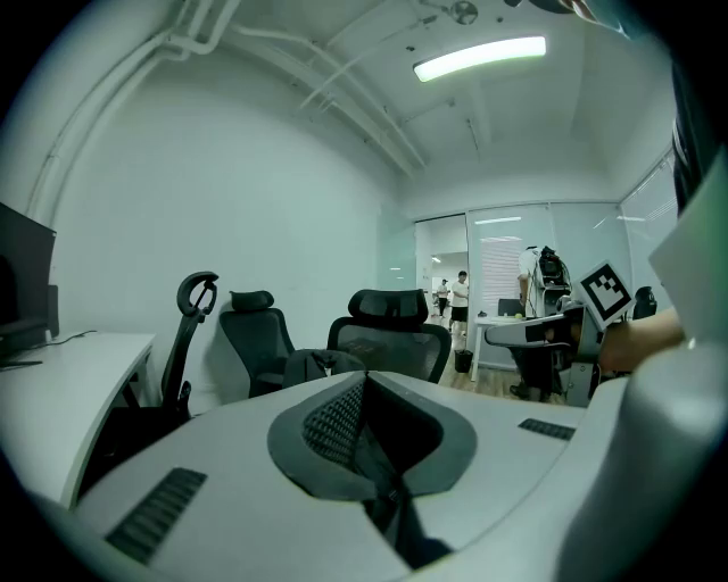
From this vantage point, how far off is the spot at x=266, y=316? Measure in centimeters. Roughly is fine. That's 126 cm.
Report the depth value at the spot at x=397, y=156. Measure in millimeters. Estimated at 2582 mm.
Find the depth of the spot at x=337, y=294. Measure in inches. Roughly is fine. It's 79 in away.
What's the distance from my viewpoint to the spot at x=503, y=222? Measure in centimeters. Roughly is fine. Somewhere near 220 cm.
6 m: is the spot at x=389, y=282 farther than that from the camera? No.
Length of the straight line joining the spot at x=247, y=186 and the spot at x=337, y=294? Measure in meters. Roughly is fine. Close to 1.43 m.
